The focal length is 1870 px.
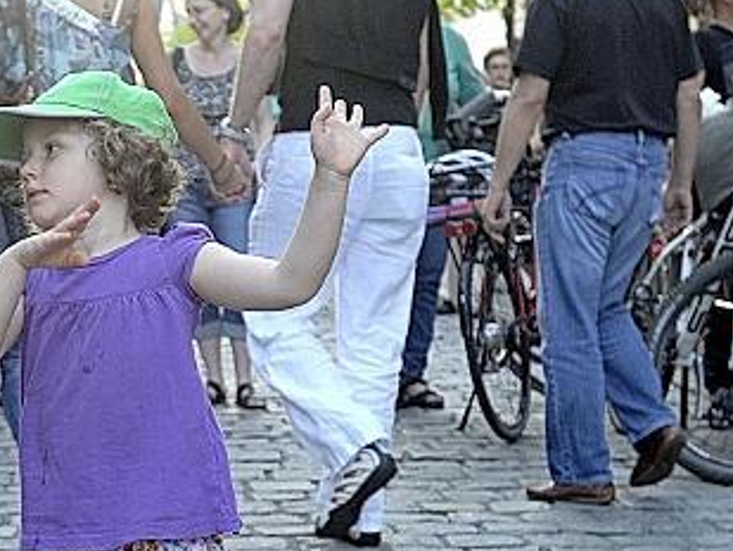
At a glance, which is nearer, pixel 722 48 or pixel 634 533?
pixel 634 533

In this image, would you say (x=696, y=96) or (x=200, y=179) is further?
(x=200, y=179)

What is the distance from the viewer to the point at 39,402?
2.80 metres

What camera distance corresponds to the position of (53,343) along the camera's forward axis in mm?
2790

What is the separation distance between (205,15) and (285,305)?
625 centimetres

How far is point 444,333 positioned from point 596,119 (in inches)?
200

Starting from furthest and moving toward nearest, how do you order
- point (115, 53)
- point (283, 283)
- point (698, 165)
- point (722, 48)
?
point (722, 48), point (698, 165), point (115, 53), point (283, 283)

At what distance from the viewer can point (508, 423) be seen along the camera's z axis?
23.8 feet

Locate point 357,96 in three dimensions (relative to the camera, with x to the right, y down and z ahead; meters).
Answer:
(-0.03, -0.52, 5.44)

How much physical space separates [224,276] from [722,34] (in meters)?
6.02

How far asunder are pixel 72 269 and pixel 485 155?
511 cm

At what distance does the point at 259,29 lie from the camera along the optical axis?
5265mm

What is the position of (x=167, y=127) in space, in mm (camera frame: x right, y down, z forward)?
(-305, -227, 2840)

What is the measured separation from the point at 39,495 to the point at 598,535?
3.05m

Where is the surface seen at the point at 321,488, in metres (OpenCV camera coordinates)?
(-0.13, 0.61, 5.37)

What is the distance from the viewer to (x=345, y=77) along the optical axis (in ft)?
17.9

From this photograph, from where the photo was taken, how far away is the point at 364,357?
541 cm

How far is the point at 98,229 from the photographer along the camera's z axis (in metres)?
2.82

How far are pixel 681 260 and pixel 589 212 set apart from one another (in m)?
1.55

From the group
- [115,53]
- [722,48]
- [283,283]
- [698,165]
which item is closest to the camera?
[283,283]

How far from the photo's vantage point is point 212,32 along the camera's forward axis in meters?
8.73

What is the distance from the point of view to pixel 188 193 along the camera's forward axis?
7302 millimetres

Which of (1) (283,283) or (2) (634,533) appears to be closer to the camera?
(1) (283,283)
